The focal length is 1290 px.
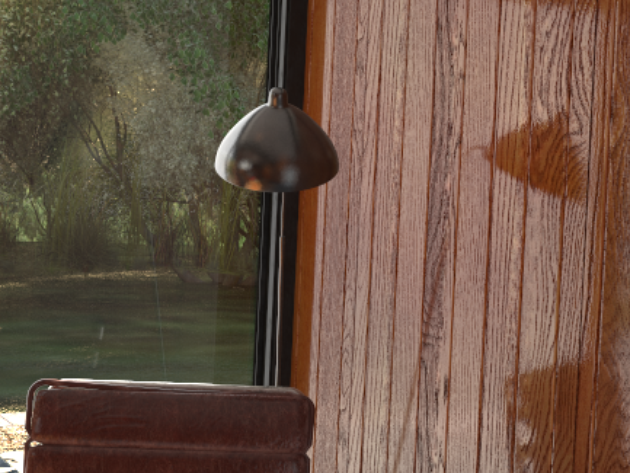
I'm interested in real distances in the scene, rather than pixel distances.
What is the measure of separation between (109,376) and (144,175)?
50 cm

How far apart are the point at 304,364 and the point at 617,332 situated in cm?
122

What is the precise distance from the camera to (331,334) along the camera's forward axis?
3.22 meters

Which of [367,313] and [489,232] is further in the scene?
[367,313]

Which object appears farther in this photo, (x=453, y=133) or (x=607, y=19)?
(x=453, y=133)

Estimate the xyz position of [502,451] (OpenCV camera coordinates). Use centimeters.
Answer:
(38, 43, 258)

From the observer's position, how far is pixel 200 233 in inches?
131

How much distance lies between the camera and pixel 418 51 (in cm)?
288

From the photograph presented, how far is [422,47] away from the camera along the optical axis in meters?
2.86

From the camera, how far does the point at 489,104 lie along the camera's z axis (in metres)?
2.63

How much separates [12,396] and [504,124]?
1371 mm

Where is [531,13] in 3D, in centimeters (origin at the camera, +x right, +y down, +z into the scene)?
(43, -44, 251)

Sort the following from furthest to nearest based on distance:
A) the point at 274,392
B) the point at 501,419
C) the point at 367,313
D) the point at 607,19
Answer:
the point at 367,313, the point at 274,392, the point at 501,419, the point at 607,19

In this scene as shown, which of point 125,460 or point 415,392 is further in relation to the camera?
point 415,392

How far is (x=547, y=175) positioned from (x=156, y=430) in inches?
37.5

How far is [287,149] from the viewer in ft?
8.60

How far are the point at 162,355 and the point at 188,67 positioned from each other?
2.40 feet

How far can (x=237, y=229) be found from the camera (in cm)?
338

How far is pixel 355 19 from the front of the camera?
3134 mm

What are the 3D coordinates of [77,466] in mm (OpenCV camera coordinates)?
(-477, 464, 2670)

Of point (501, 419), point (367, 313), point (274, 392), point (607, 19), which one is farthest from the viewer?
point (367, 313)

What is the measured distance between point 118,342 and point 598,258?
1.38m

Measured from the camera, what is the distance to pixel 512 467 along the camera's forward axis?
2.55 m
